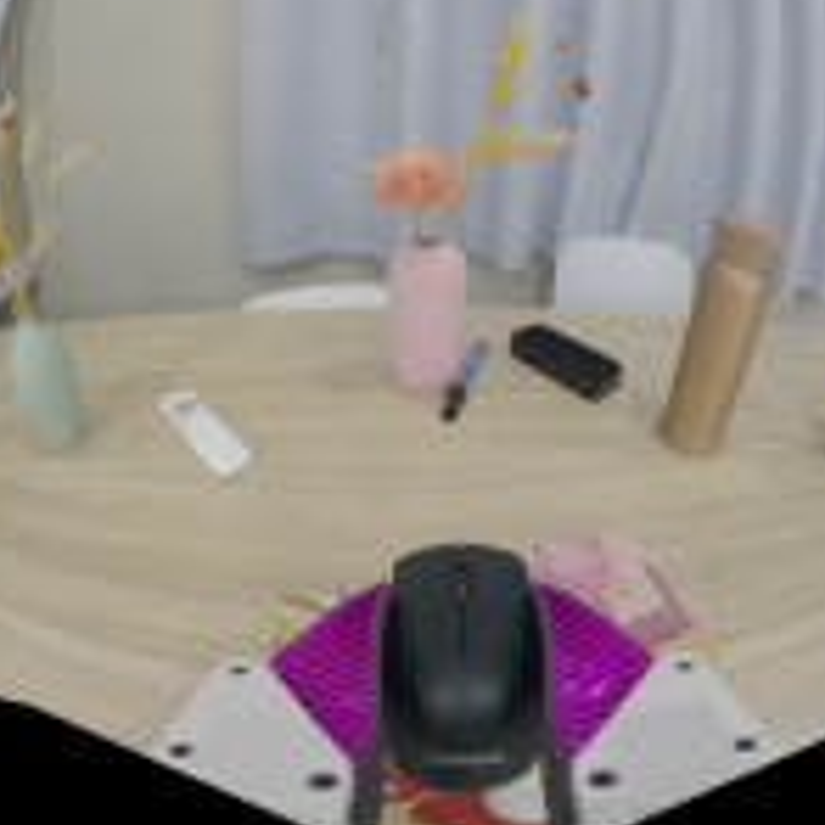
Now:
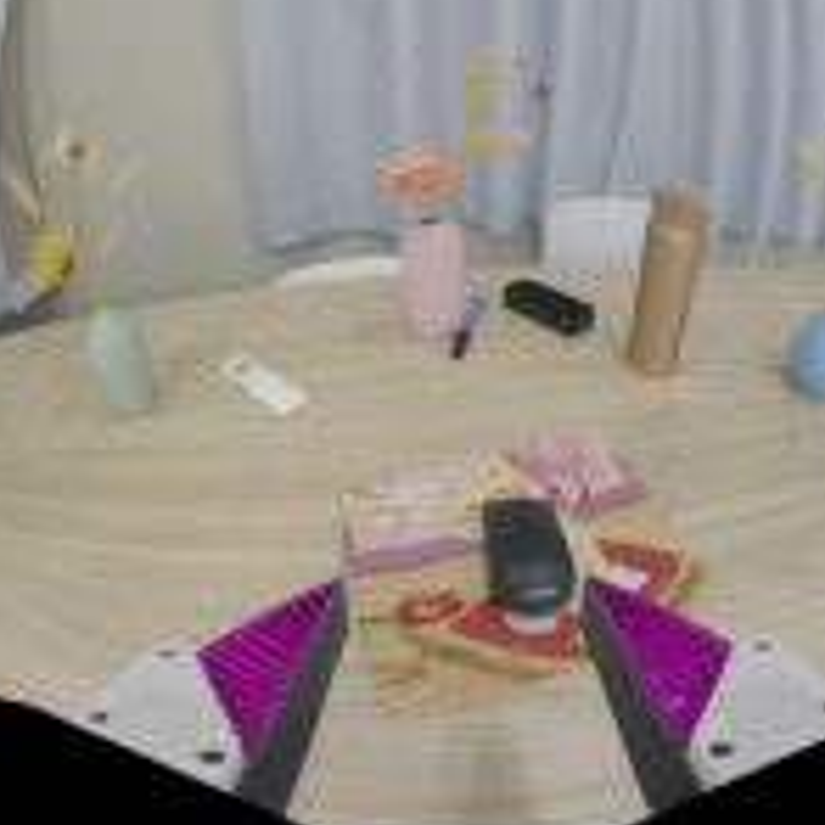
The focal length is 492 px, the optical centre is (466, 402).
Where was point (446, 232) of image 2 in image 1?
[446, 257]
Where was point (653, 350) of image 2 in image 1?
[695, 423]
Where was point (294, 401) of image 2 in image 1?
[237, 460]
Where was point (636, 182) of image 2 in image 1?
[660, 223]
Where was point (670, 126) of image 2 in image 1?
[700, 163]
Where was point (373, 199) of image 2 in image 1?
[369, 221]
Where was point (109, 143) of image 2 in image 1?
[96, 137]
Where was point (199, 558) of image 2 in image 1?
[99, 657]
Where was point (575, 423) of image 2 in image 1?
[597, 519]
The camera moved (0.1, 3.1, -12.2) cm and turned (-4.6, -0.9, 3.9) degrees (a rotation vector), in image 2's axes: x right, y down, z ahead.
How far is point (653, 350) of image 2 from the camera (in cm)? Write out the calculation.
In image 1: (695, 423)
Lens distortion: too large to triangulate
Depth by eye ≈ 51.9 cm
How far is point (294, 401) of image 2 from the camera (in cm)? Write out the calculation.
In image 1: (237, 460)
Lens distortion: too large to triangulate
Depth by eye ≈ 49.3 cm
